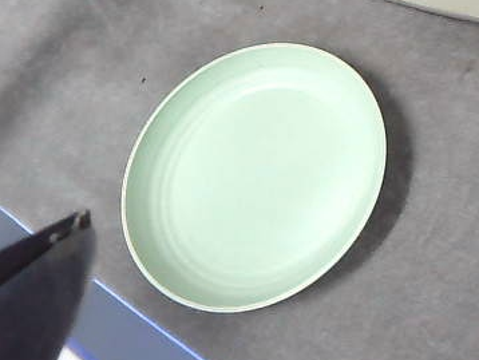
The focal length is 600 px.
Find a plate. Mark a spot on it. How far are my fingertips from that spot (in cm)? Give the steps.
Where the fingertips would meet: at (308, 226), depth ≈ 13.4 cm
Plate: at (254, 169), depth ≈ 43.9 cm
Ahead = object depth − fingertip depth = 43.9 − 13.4 = 30.5 cm
Right of the fingertips ≈ -3.9 cm
Down from the fingertips ≈ 1.7 cm
Total distance = √(ahead² + right² + down²) = √(30.5² + (-3.9)² + 1.7²) = 30.8 cm
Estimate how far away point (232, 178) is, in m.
0.44
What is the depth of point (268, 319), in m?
0.39
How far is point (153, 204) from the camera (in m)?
0.45
